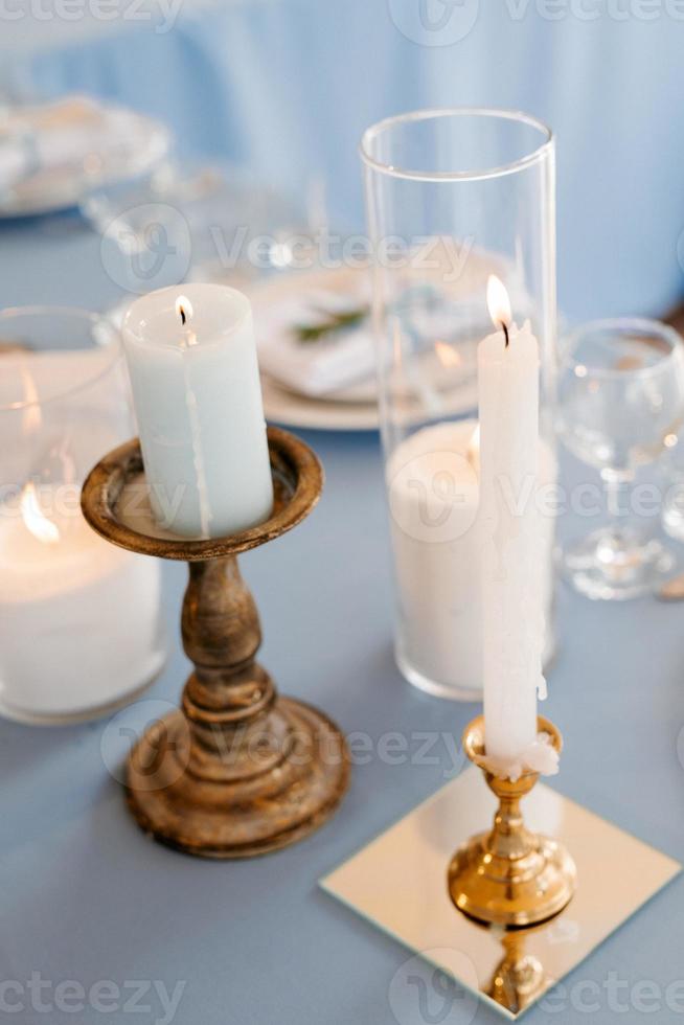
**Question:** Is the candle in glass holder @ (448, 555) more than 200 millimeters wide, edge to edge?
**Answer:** No

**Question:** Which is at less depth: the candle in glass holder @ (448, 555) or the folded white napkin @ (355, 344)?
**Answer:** The candle in glass holder

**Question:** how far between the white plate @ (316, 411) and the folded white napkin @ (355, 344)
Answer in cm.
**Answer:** About 6.3 centimeters

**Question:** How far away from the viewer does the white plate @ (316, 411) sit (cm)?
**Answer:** About 122.6 centimeters

